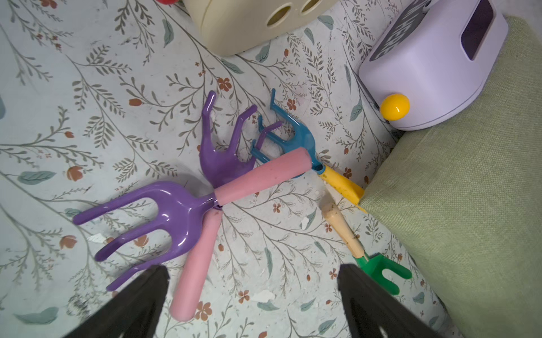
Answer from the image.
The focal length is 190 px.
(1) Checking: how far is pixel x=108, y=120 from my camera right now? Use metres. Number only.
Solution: 0.176
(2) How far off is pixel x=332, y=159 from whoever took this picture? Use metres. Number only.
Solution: 0.266
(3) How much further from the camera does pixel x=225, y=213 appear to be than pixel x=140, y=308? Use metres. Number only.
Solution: 0.138
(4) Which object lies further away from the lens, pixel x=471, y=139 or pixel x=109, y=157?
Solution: pixel x=471, y=139
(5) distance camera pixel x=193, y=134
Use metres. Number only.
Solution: 0.202
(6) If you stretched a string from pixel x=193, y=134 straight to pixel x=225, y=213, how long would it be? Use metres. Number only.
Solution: 0.088
